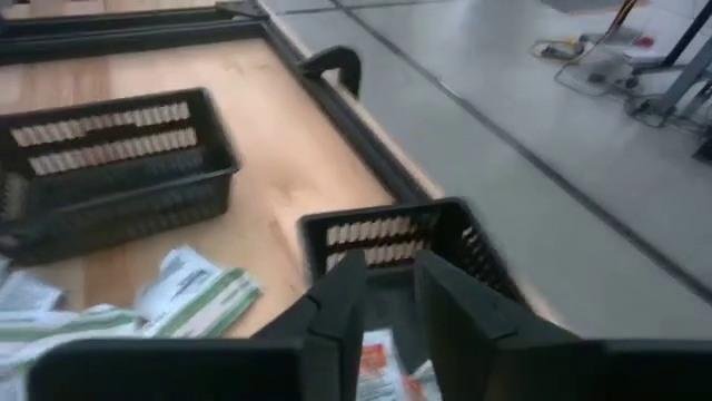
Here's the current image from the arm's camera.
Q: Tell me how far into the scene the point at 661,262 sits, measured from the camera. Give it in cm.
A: 148.1
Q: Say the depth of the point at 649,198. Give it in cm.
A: 177.7
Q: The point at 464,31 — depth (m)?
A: 3.148
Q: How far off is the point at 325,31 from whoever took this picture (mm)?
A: 2825
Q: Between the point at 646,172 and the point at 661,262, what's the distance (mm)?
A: 691
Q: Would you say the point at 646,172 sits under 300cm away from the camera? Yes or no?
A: yes
